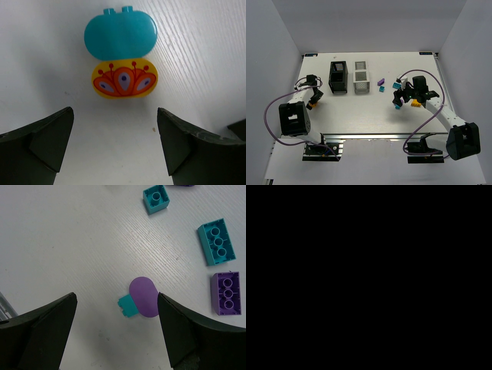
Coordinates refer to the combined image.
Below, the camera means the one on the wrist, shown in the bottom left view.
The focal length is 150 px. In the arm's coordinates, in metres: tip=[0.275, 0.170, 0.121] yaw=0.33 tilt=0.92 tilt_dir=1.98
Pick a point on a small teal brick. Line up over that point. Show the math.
Small teal brick: at (127, 305)
Spot straight below the gripper: (125, 291)
Error right in the picture ≈ 0.007 m
Error up in the picture ≈ -0.020 m
Picture right, in the arm's axes = (cos(yaw), sin(yaw)) = (cos(0.33), sin(0.33)) = (0.946, 0.324)
Picture up, in the arm's axes = (-sin(yaw), cos(yaw)) = (-0.324, 0.946)
Move = error right × picture right + error up × picture up = 0.007 × (0.946, 0.324) + (-0.020) × (-0.324, 0.946) = (0.013, -0.017) m
Target = tip + move = (0.275, 0.170) + (0.013, -0.017) = (0.288, 0.153) m
Distance to move = √(0.013² + (-0.017)²) = 0.021 m
Lined up before moving (within 0.02 m)? 0.021 ≥ 0.02, so no
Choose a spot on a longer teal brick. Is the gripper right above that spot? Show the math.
Longer teal brick: at (216, 241)
Spot straight below the gripper: (125, 291)
Error right in the picture ≈ 0.141 m
Error up in the picture ≈ 0.079 m
Picture right, in the arm's axes = (cos(yaw), sin(yaw)) = (cos(0.33), sin(0.33)) = (0.946, 0.324)
Picture up, in the arm's axes = (-sin(yaw), cos(yaw)) = (-0.324, 0.946)
Move = error right × picture right + error up × picture up = 0.141 × (0.946, 0.324) + 0.079 × (-0.324, 0.946) = (0.108, 0.120) m
Target = tip + move = (0.275, 0.170) + (0.108, 0.120) = (0.383, 0.290) m
Distance to move = √(0.108² + 0.120²) = 0.161 m
Lined up (within 0.02 m)? 0.161 ≥ 0.02, so no
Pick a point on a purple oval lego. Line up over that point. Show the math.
Purple oval lego: at (143, 297)
Spot straight below the gripper: (125, 291)
Error right in the picture ≈ 0.030 m
Error up in the picture ≈ -0.006 m
Picture right, in the arm's axes = (cos(yaw), sin(yaw)) = (cos(0.33), sin(0.33)) = (0.946, 0.324)
Picture up, in the arm's axes = (-sin(yaw), cos(yaw)) = (-0.324, 0.946)
Move = error right × picture right + error up × picture up = 0.030 × (0.946, 0.324) + (-0.006) × (-0.324, 0.946) = (0.030, 0.004) m
Target = tip + move = (0.275, 0.170) + (0.030, 0.004) = (0.305, 0.174) m
Distance to move = √(0.030² + 0.004²) = 0.030 m
Lined up before moving (within 0.02 m)? 0.030 ≥ 0.02, so no
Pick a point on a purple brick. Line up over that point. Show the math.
Purple brick: at (226, 293)
Spot straight below the gripper: (125, 291)
Error right in the picture ≈ 0.155 m
Error up in the picture ≈ 0.000 m
Picture right, in the arm's axes = (cos(yaw), sin(yaw)) = (cos(0.33), sin(0.33)) = (0.946, 0.324)
Picture up, in the arm's axes = (-sin(yaw), cos(yaw)) = (-0.324, 0.946)
Move = error right × picture right + error up × picture up = 0.155 × (0.946, 0.324) + 0.000 × (-0.324, 0.946) = (0.147, 0.050) m
Target = tip + move = (0.275, 0.170) + (0.147, 0.050) = (0.422, 0.220) m
Distance to move = √(0.147² + 0.050²) = 0.155 m
Lined up before moving (within 0.02 m)? 0.155 ≥ 0.02, so no
